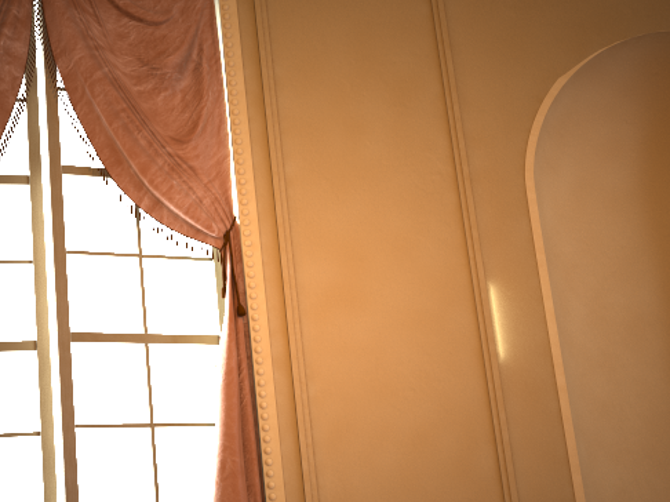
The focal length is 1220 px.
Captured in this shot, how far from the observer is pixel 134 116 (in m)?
4.39

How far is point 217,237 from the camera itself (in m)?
4.32

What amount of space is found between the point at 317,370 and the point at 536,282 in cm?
81

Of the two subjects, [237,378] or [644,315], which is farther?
[644,315]

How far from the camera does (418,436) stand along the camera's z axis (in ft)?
13.5

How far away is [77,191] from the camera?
4363 millimetres

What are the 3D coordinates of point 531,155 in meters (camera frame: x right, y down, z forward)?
(0.69, -0.34, 4.36)

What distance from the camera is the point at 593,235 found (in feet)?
15.1

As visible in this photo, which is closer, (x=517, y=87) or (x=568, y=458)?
(x=568, y=458)

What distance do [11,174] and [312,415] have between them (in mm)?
1406

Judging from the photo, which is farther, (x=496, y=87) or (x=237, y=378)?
(x=496, y=87)

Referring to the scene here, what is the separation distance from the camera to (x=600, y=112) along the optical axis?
15.2 feet

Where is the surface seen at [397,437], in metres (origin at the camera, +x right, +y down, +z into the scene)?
(0.21, 0.63, 4.12)

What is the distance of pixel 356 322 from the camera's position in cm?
425

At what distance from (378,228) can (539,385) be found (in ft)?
2.58

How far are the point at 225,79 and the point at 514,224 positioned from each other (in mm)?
1233

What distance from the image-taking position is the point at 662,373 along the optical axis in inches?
176

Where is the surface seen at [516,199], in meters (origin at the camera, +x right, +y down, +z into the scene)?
(0.63, -0.18, 4.33)

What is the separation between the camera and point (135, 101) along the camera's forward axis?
4.44 meters

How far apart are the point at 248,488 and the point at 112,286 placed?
2.92ft

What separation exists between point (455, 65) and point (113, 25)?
49.8 inches
